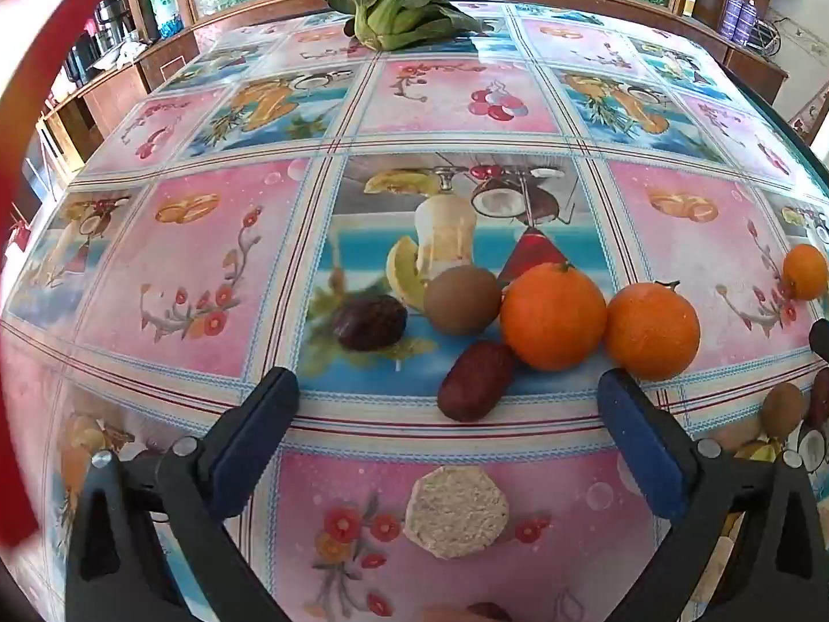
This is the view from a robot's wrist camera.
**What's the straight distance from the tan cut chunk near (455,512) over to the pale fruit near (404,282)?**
Just about 3.4in.

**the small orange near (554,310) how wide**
About 1.3in across.

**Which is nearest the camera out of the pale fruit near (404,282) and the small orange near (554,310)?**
It looks like the small orange is nearer.

